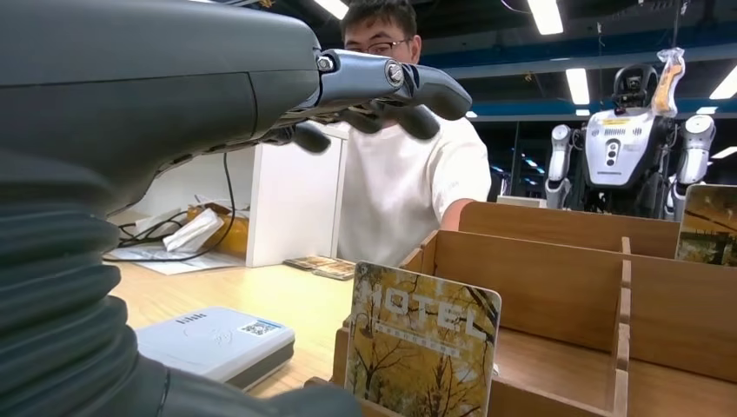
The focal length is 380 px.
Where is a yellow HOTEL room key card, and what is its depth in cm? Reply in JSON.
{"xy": [423, 344], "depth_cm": 12.0}
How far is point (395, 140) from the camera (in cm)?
83.0
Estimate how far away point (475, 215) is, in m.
0.237
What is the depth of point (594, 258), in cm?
18.2
